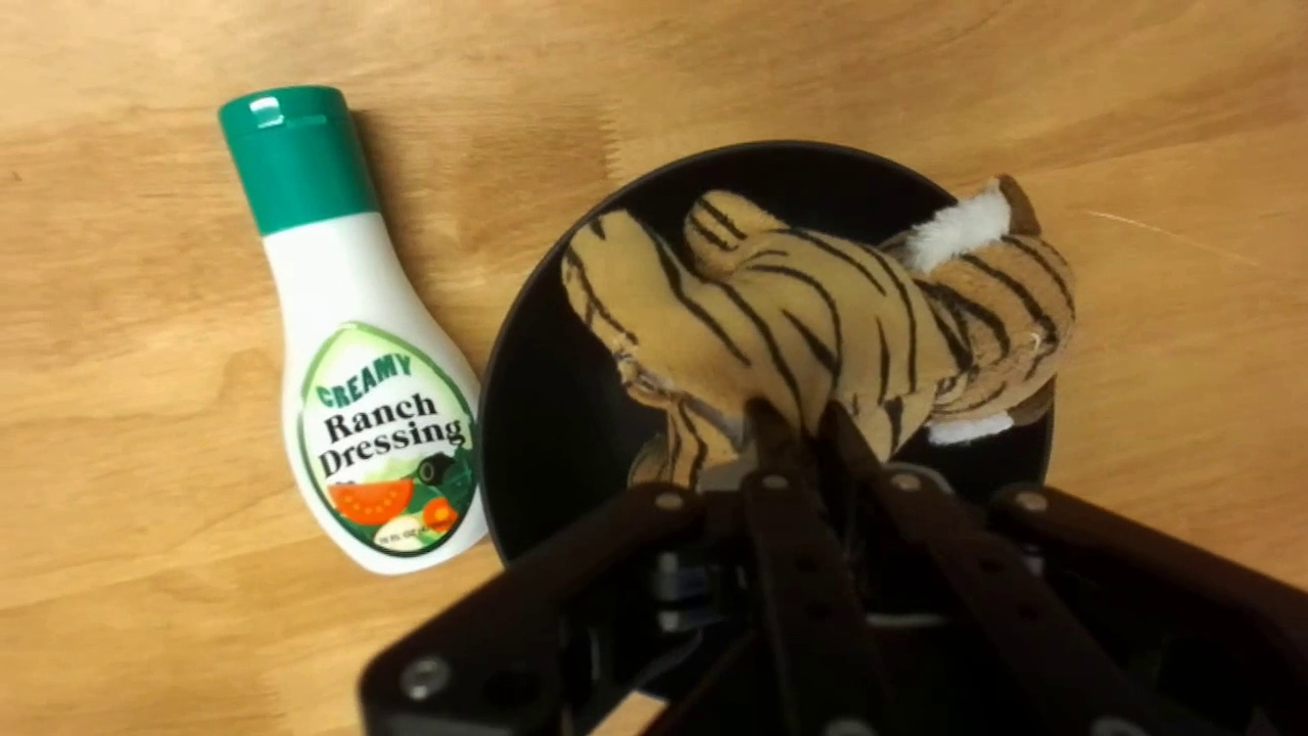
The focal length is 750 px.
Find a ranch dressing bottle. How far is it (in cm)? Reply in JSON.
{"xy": [347, 296], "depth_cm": 22.0}
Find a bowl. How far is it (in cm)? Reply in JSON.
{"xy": [557, 439], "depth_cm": 24.5}
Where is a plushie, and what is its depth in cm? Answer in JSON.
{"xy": [818, 296], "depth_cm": 17.1}
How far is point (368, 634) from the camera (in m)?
0.279
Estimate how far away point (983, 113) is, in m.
0.272
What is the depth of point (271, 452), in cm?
26.2
